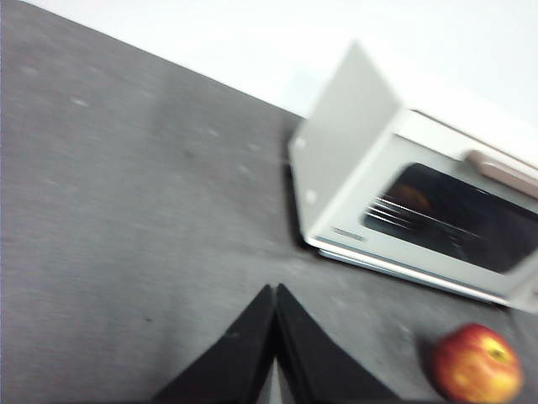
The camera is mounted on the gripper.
The apple is positioned to the gripper's right.
In the gripper's forward direction, the gap from the tips to the apple measures 17 centimetres.
